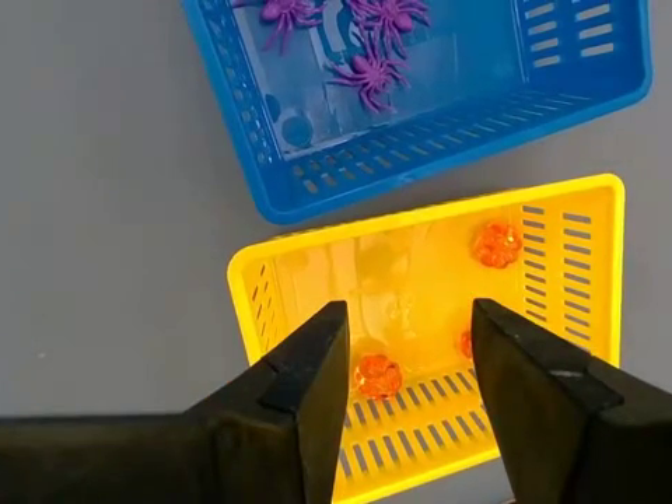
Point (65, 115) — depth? That's 17.4 cm.
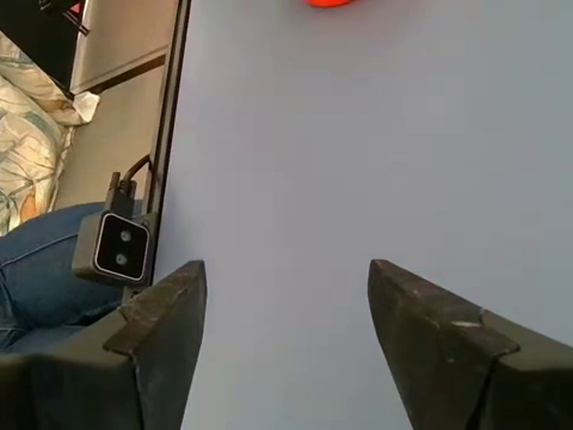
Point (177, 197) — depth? That's 31.6 cm.
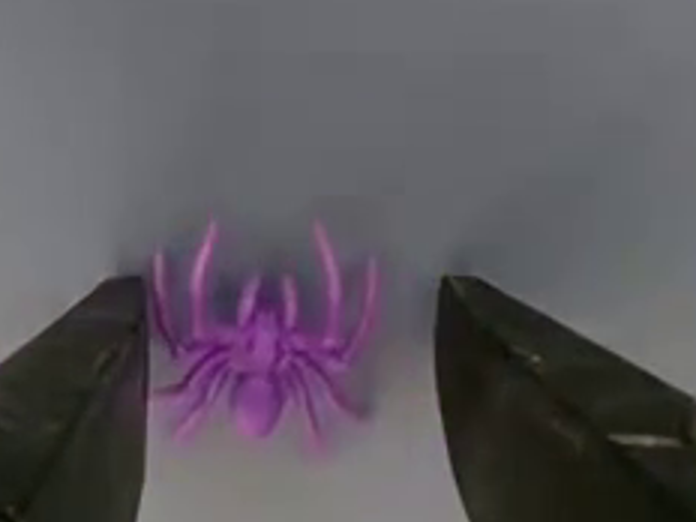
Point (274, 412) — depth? That's 11.7 cm.
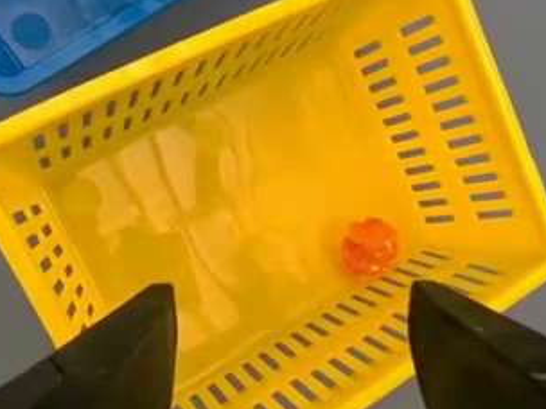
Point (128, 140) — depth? That's 19.6 cm.
